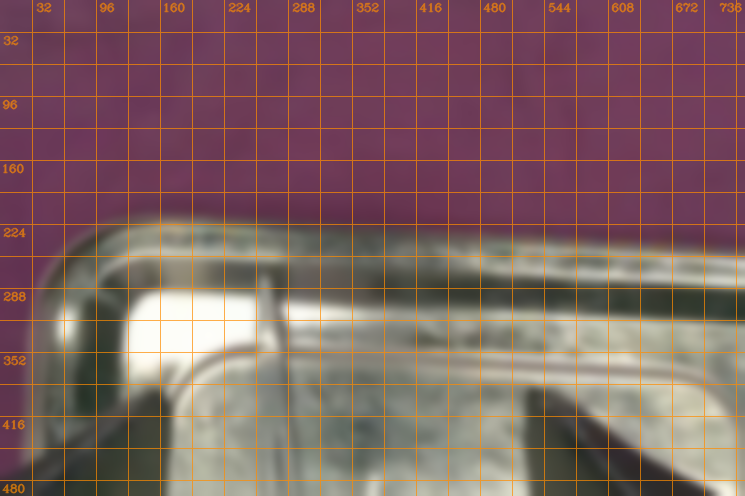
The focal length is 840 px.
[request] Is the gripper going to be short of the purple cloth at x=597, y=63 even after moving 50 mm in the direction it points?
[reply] yes
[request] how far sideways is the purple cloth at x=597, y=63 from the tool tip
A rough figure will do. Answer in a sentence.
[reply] My estimate is 68 mm right.
